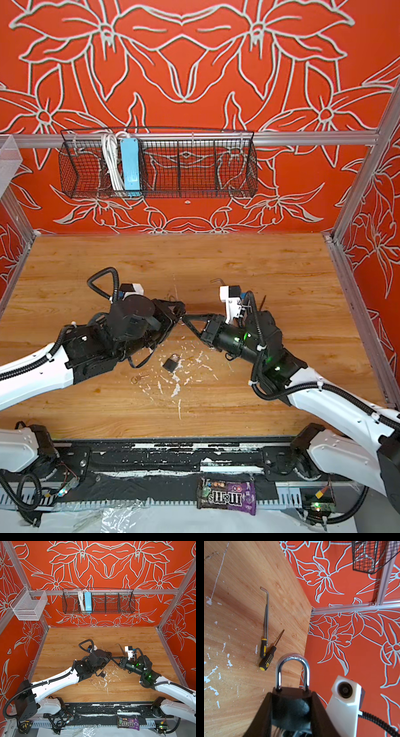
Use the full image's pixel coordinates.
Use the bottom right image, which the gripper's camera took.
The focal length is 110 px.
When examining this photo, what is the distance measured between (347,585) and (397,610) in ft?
0.981

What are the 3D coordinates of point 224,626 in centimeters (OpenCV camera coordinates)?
(-19.2, -2.9, 25.1)

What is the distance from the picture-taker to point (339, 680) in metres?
0.176

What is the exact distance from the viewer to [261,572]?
356 millimetres

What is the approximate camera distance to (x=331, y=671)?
67.8 centimetres

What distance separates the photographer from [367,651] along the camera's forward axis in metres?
0.642

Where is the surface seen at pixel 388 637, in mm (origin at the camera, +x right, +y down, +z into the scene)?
(444, -9, 628)

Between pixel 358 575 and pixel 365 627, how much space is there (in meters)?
0.280

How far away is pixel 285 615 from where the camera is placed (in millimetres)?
496

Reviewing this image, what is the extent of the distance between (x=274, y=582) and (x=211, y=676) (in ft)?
1.167

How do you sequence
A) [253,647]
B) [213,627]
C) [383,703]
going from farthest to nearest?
[383,703] → [253,647] → [213,627]

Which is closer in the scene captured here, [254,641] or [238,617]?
[238,617]

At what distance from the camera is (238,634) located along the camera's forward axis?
28.6 cm

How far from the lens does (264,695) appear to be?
38.4 centimetres

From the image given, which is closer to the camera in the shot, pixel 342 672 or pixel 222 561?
pixel 222 561

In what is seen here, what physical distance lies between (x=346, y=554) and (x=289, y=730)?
0.593 m

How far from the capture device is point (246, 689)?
0.314 meters

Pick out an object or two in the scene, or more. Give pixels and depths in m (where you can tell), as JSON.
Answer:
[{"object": "dark padlock", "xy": [292, 692], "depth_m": 0.091}, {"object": "silver shackle", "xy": [279, 672]}]
